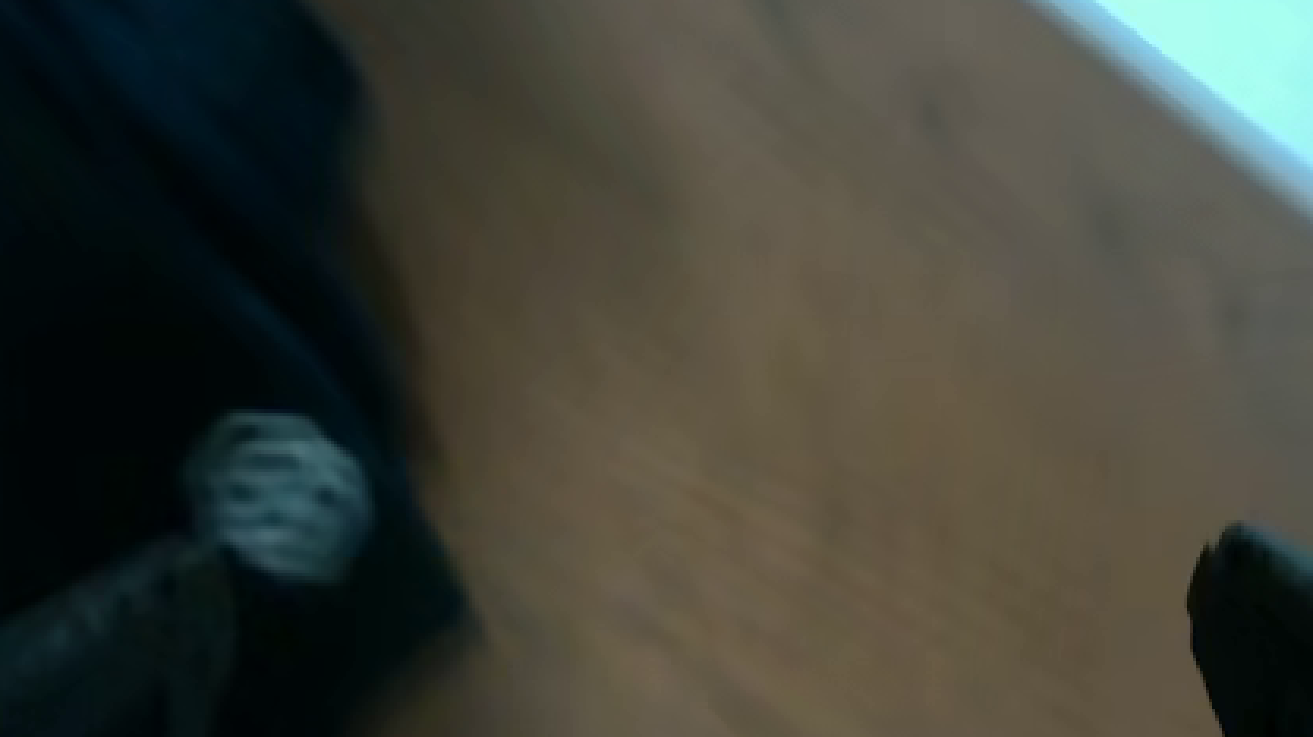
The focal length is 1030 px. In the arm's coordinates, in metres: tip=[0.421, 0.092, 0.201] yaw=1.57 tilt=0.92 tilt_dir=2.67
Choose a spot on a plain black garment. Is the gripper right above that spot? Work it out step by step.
Plain black garment: pixel (33, 96)
Spot straight below the gripper: (386, 573)
Offset right in the picture ≈ -0.070 m
Offset up in the picture ≈ 0.078 m
Picture right, in the arm's axes = (cos(yaw), sin(yaw)) = (cos(1.57), sin(1.57)) = (0.001, 1.000)
Picture up, in the arm's axes = (-sin(yaw), cos(yaw)) = (-1.000, 0.001)
Move = offset right × picture right + offset up × picture up = -0.070 × (0.001, 1.000) + 0.078 × (-1.000, 0.001) = (-0.078, -0.070) m
New position = tip + move = (0.421, 0.092) + (-0.078, -0.070) = (0.343, 0.022) m
Distance to move = √((-0.078)² + (-0.070)²) = 0.105 m
Lined up (within 0.02 m)? 0.105 ≥ 0.02, so no
